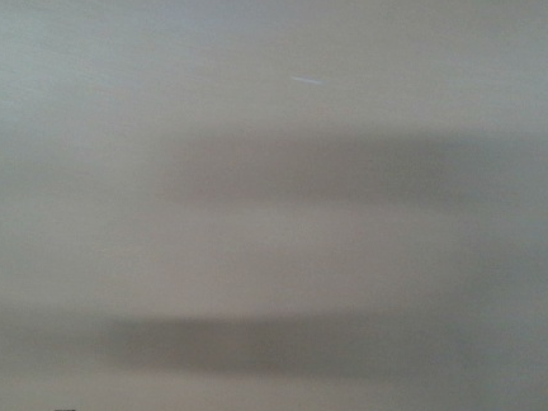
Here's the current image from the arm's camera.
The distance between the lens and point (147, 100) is 21 centimetres.
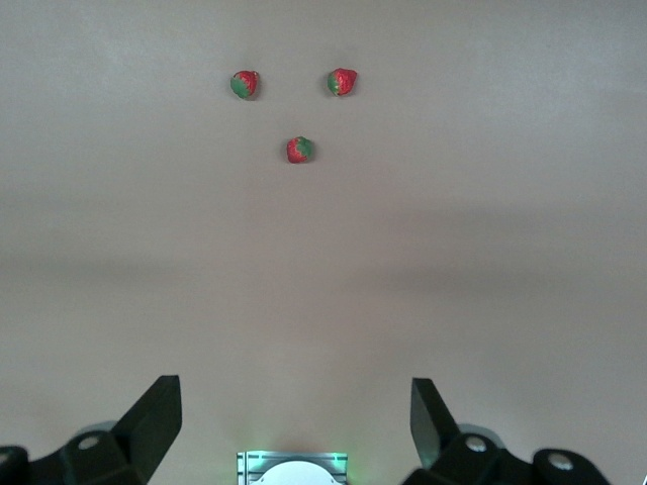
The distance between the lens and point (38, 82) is 49 centimetres.
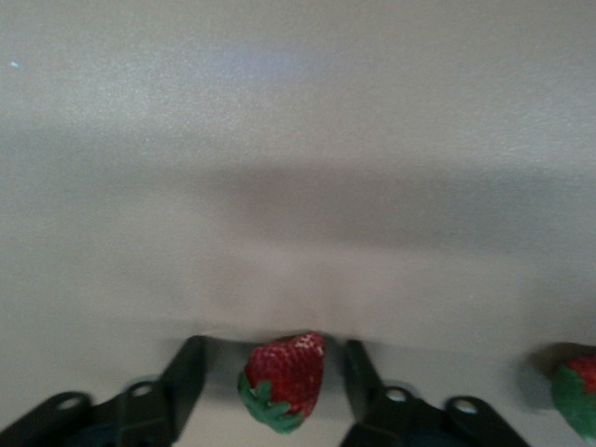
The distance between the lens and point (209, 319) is 15 centimetres.
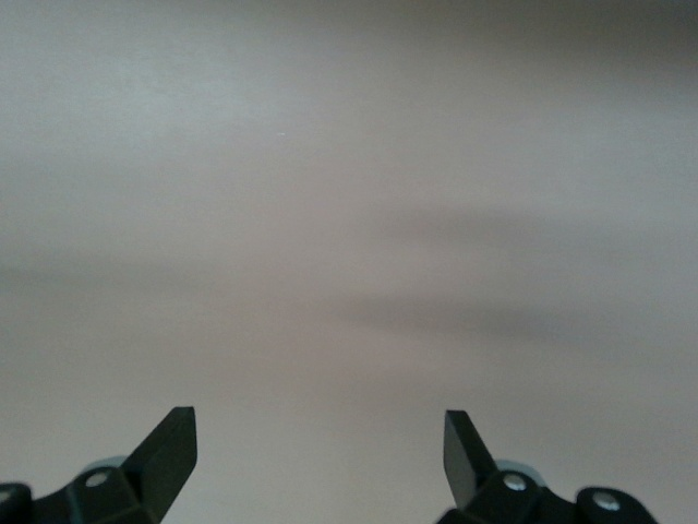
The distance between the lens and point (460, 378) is 47 centimetres.
